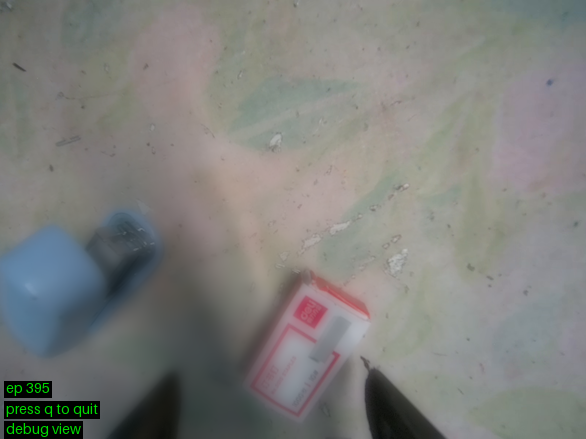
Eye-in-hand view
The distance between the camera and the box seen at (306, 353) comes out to 96 mm.
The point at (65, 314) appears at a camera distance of 67 mm.
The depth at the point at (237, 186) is 101 mm.
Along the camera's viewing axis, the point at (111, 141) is 100 mm out.
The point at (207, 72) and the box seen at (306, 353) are 110 mm apart.
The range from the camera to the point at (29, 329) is 68 mm.
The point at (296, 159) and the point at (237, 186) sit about 26 mm from each other.
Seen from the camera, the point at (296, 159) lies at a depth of 100 mm.
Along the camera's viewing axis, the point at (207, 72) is 97 mm out.
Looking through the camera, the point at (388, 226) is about 102 mm away.
